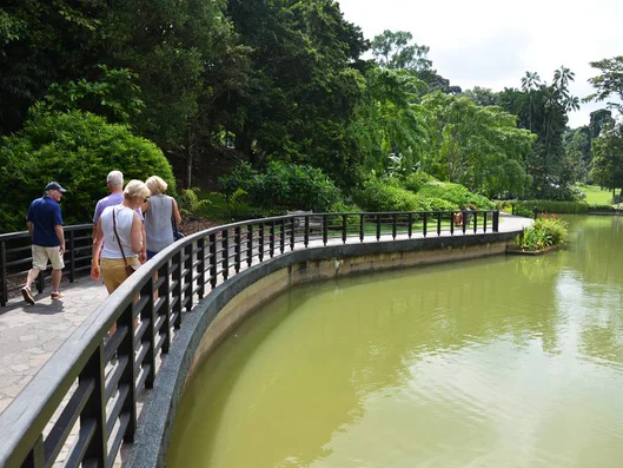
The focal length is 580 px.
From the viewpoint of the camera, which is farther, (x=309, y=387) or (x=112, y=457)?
(x=309, y=387)

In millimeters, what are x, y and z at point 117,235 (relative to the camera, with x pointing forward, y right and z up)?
(5440, -1834, -11)

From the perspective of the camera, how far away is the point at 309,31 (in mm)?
27828

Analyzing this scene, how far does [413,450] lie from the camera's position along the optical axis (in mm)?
5754

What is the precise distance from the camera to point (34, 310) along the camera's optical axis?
7237mm

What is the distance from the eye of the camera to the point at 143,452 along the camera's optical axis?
3497 mm

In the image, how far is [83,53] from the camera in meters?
16.6

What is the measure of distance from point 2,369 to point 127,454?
7.29 feet

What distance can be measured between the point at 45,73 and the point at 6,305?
34.3 feet

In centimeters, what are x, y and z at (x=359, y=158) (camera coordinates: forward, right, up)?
(2666, 223, 348)

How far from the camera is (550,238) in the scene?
24.2 metres

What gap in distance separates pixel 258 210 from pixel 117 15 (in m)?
7.92

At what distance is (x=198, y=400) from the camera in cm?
671

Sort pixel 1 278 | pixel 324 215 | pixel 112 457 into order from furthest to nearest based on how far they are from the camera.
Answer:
pixel 324 215
pixel 1 278
pixel 112 457

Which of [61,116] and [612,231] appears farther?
[612,231]

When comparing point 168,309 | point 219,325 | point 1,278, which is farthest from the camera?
point 219,325

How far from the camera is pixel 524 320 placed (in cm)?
1162

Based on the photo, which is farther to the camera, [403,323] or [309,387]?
[403,323]

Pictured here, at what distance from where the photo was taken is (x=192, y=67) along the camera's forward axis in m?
18.8

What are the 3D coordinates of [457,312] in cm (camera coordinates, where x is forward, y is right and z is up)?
(1223, 309, -167)

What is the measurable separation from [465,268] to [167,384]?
49.7ft

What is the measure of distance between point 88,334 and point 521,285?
585 inches

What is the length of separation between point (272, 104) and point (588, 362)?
64.3ft
